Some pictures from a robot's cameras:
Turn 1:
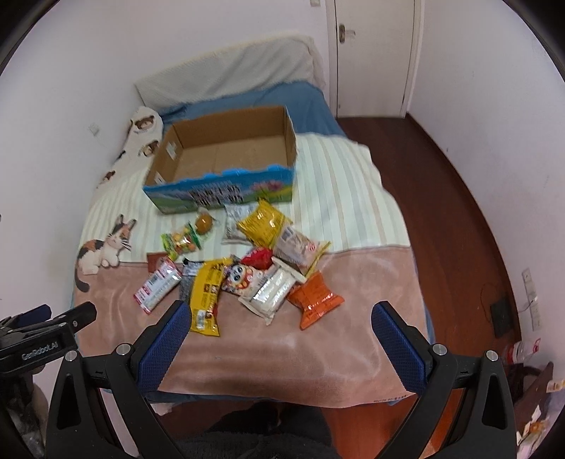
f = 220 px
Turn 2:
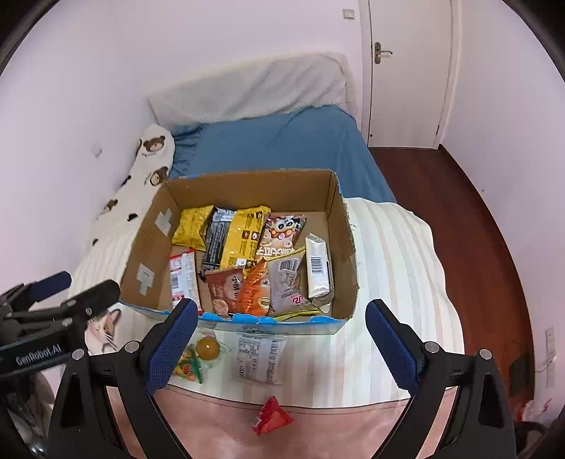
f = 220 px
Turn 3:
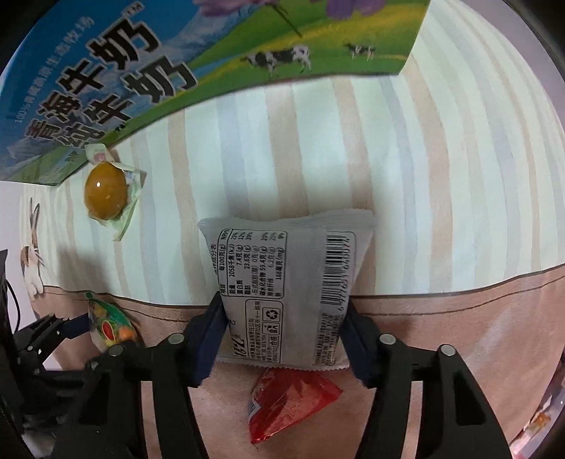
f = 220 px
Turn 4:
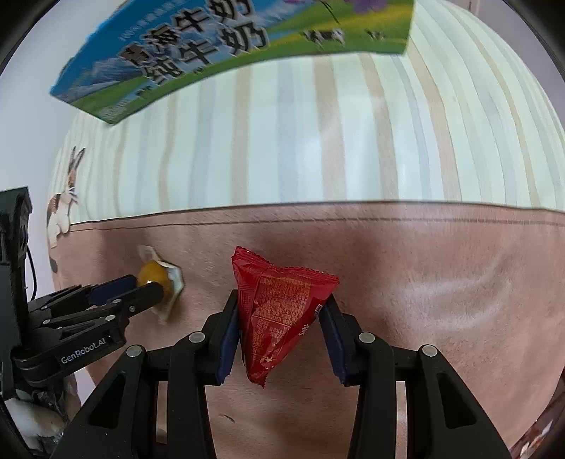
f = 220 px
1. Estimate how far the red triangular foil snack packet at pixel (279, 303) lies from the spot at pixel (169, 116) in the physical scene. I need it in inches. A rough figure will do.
~9 inches
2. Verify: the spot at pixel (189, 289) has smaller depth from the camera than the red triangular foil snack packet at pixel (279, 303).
no
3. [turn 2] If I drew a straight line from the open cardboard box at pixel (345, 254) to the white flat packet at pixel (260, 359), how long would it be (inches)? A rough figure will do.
~8 inches
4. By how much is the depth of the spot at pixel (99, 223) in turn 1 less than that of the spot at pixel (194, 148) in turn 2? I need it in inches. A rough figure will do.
32 inches
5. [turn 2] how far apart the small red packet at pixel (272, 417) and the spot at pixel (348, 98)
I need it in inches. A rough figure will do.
~75 inches
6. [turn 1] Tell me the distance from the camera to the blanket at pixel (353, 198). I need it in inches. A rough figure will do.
~17 inches
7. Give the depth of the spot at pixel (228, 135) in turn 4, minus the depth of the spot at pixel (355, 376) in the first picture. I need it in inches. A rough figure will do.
-3 inches
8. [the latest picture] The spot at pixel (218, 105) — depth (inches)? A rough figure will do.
~7 inches
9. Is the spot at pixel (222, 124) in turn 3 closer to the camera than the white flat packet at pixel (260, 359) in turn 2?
yes
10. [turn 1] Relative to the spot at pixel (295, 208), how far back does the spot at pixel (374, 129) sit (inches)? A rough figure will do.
~54 inches
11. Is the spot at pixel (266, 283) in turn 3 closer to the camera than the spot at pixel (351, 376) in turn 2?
yes
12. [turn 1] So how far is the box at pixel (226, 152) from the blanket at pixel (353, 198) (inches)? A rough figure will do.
~15 inches
